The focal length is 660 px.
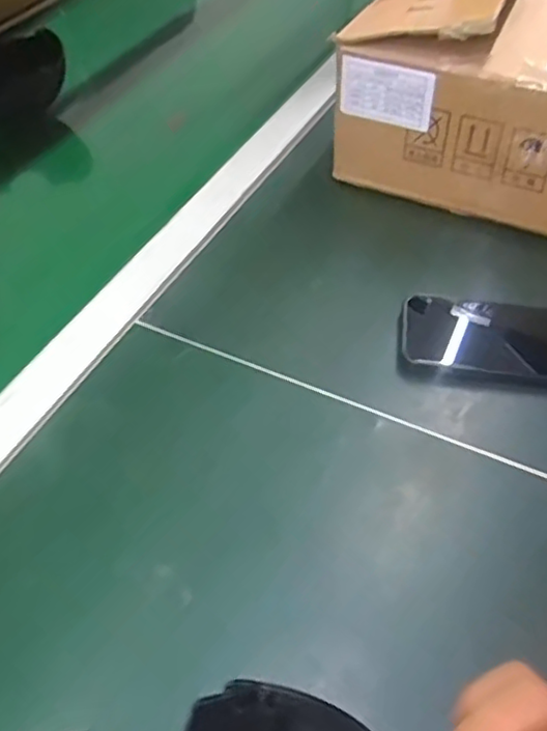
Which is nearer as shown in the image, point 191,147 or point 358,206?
point 358,206

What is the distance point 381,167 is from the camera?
595 mm

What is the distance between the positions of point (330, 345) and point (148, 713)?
0.883 feet

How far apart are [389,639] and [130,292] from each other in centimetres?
32.8

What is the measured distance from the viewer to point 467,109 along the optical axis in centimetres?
52.4

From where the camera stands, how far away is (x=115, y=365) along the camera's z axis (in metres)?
0.48

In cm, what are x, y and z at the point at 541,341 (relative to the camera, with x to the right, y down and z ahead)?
(19.9, -1.8, 47.7)

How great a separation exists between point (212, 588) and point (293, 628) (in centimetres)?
5.1

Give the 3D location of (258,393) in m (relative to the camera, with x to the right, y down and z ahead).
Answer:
(-0.010, 0.020, 0.468)

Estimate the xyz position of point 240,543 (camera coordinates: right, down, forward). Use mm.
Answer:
(-19, 105, 391)

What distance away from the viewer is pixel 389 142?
57.7cm

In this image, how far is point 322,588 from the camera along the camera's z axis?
37.3 centimetres

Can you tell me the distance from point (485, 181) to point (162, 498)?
377 mm

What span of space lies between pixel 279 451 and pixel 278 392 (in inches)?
1.94

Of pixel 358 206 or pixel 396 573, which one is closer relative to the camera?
pixel 396 573

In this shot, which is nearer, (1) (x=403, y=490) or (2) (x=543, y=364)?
(1) (x=403, y=490)

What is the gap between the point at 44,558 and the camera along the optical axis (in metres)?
0.39

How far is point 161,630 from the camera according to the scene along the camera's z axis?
36.2cm

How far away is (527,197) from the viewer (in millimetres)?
548

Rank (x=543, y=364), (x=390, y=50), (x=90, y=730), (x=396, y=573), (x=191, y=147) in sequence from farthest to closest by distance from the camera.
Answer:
(x=191, y=147) → (x=390, y=50) → (x=543, y=364) → (x=396, y=573) → (x=90, y=730)

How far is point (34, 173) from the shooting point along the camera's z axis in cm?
73.7

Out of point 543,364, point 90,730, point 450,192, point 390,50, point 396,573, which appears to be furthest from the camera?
point 450,192

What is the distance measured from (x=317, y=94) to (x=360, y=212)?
18.7cm
